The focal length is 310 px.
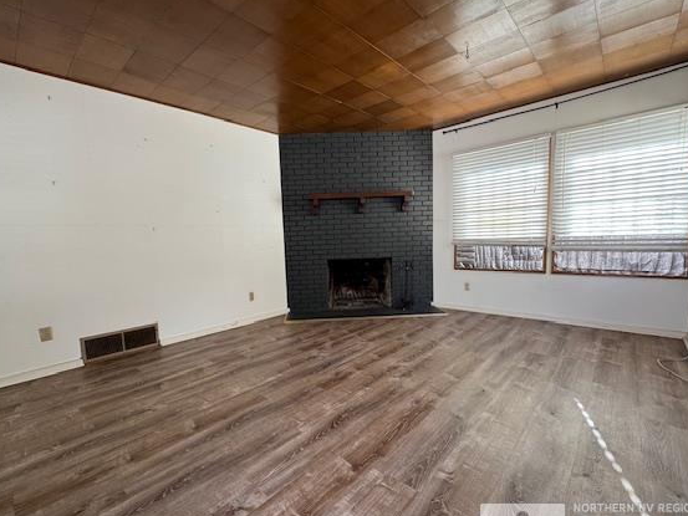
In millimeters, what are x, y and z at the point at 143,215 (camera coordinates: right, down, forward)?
(-2159, -447, 3148)

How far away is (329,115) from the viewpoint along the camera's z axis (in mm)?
3841

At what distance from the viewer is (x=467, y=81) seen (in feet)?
10.7

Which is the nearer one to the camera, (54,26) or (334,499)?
(334,499)

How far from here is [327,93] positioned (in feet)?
10.8

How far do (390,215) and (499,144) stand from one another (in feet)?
5.37

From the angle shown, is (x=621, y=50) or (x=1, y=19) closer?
(x=1, y=19)

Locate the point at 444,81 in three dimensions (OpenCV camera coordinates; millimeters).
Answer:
(986, -1754, 3224)

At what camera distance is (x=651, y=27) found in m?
2.58

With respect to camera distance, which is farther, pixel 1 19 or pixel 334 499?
pixel 1 19

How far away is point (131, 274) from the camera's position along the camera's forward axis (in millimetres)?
3046

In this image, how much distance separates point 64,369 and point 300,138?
12.6 feet

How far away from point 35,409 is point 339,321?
9.83ft

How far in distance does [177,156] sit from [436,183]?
11.5 feet

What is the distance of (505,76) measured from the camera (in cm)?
322

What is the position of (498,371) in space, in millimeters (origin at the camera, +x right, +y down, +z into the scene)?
(1226, 919, 2508)

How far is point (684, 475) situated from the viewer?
1430mm

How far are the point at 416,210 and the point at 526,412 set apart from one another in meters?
3.21

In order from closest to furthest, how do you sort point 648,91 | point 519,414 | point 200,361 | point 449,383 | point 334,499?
point 334,499 → point 519,414 → point 449,383 → point 200,361 → point 648,91

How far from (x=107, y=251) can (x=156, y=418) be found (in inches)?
74.7

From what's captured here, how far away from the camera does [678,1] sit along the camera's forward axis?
2.31m

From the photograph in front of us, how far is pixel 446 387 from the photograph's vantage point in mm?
2235

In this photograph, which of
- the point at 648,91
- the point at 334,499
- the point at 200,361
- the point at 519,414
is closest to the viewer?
the point at 334,499
